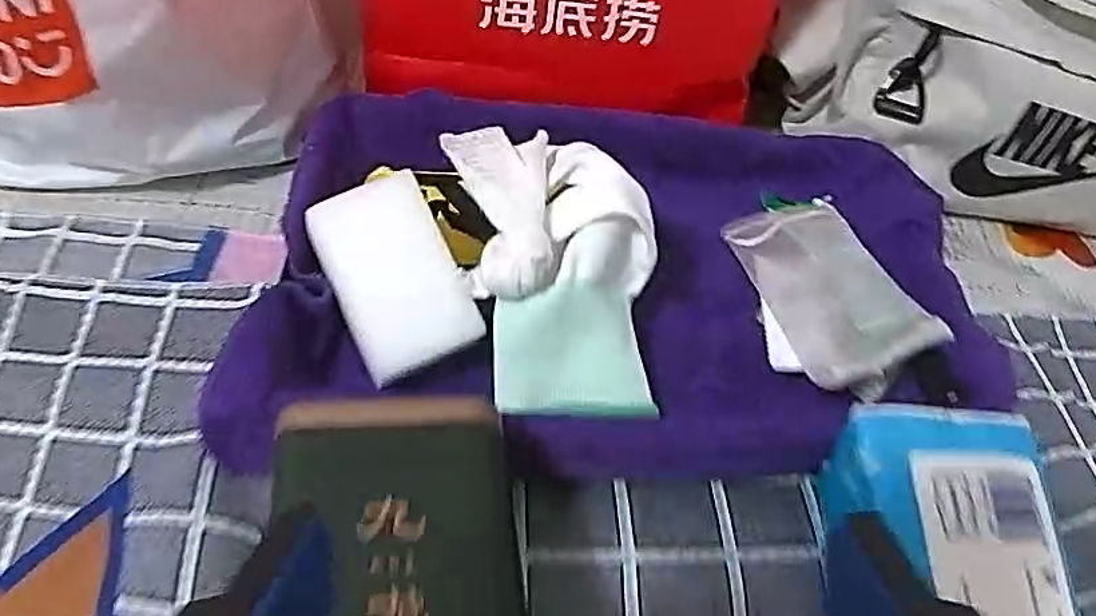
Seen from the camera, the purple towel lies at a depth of 34.3 cm.
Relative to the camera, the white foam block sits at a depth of 32.7 cm.
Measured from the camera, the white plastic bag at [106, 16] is 30.4 cm away.
